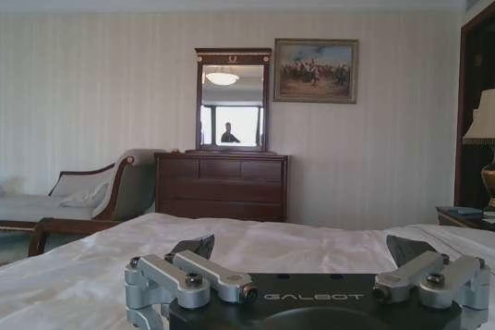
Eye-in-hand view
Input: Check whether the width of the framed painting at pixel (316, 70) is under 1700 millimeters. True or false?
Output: True.
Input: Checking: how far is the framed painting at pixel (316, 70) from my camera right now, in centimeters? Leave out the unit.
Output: 350.1
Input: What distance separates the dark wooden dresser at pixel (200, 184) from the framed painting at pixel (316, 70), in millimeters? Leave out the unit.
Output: 1534
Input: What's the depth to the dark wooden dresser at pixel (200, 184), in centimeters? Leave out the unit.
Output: 313.0
